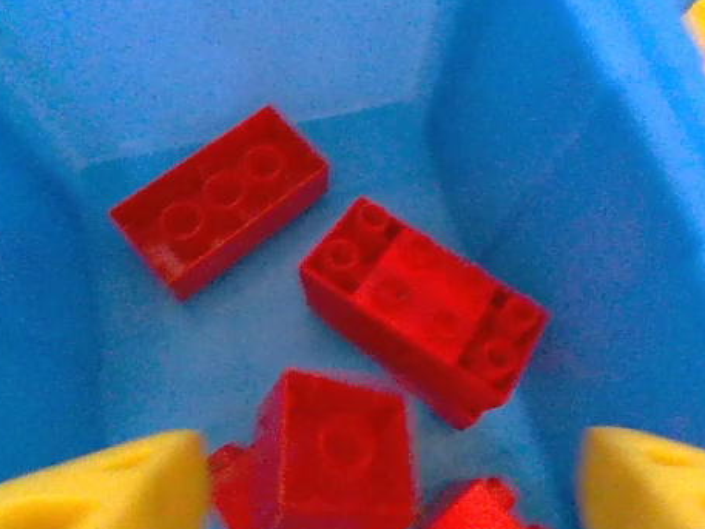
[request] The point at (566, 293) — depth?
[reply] About 6.1 in from the camera.
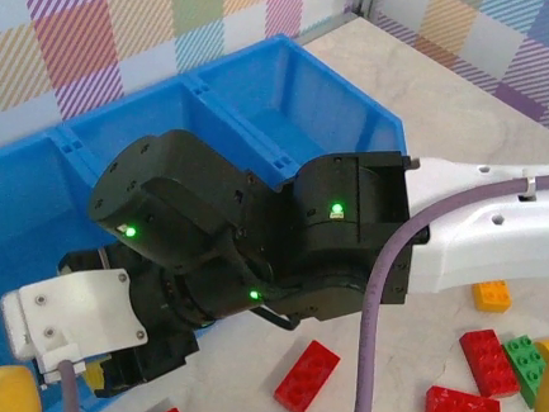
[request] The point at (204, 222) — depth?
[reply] About 10.1 in from the camera.
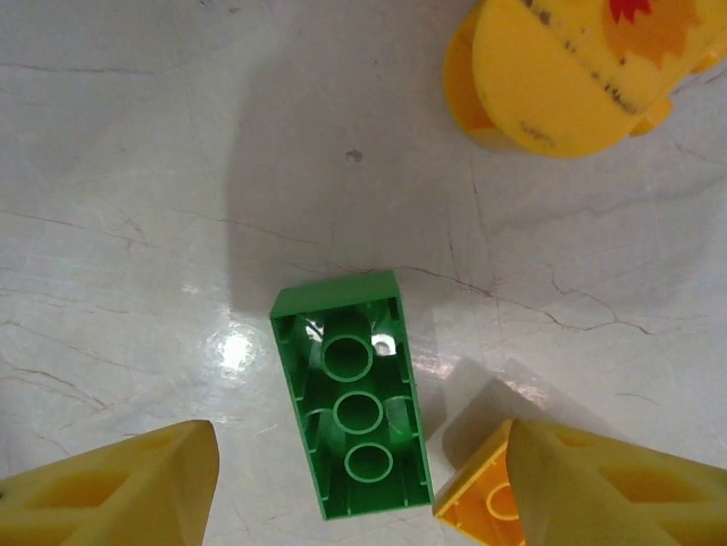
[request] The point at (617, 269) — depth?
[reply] About 5.0 in from the camera.
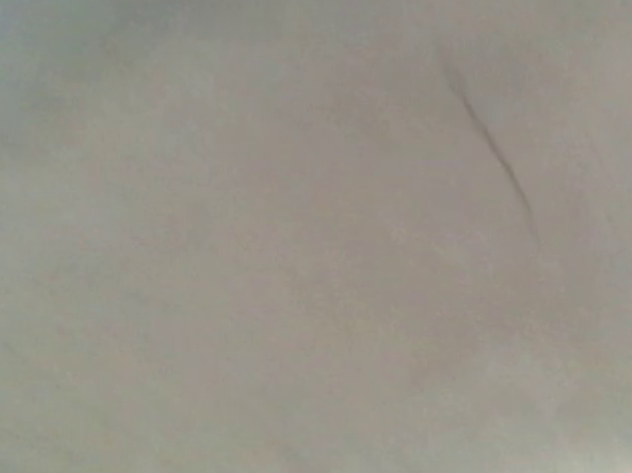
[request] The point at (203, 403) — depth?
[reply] About 7.6 in from the camera.
